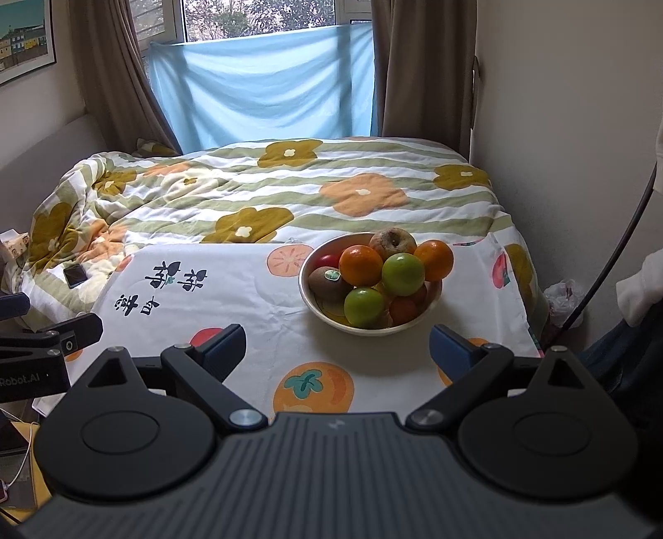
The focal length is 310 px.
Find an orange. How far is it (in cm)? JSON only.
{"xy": [436, 255], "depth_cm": 38.9}
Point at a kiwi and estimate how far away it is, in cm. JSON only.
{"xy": [327, 285], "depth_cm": 41.2}
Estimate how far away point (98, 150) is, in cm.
133.5
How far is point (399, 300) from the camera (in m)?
0.386
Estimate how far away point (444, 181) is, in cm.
107.3
